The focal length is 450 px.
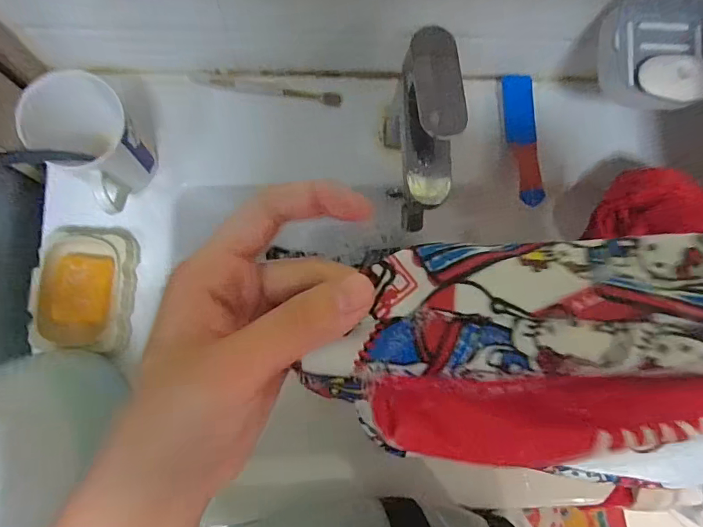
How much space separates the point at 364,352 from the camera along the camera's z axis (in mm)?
153

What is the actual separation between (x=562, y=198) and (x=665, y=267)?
49.3 cm

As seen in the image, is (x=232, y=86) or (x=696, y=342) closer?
(x=696, y=342)

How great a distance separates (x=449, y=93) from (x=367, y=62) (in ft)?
0.604

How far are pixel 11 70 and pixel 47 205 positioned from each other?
138 millimetres

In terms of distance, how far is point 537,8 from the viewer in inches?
18.77

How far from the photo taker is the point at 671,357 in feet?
0.454

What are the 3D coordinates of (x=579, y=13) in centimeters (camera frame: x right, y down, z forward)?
(23.6, -26.0, 46.8)

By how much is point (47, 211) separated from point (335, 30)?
37.3 centimetres

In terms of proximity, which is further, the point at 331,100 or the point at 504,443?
the point at 331,100

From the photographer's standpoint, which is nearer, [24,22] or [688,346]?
[688,346]

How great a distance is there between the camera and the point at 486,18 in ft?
1.617

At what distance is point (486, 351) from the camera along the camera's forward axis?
147 millimetres

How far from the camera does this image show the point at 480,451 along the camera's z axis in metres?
0.150

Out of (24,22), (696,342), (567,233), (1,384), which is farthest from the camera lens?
(567,233)

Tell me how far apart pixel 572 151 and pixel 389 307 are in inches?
20.72

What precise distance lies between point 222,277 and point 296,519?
0.368 meters

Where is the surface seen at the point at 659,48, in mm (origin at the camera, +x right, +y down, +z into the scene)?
(295, -206, 430)

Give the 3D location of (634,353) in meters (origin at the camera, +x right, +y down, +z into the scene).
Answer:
(0.089, 0.028, 0.140)

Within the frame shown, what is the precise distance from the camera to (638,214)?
46.8 centimetres

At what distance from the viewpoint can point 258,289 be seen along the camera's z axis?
0.593 ft

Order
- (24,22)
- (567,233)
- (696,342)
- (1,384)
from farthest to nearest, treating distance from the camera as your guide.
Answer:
(567,233), (24,22), (1,384), (696,342)

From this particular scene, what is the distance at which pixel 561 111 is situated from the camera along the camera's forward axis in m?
0.563
